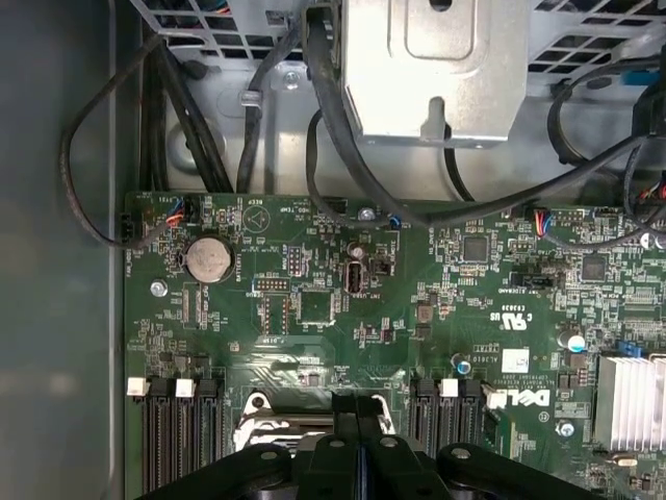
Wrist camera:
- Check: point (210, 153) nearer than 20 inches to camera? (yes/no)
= Yes
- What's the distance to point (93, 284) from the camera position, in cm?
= 16.9
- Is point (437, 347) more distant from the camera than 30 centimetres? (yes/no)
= No
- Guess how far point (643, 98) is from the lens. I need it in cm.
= 14.5
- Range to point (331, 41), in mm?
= 122
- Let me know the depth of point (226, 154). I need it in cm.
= 20.4
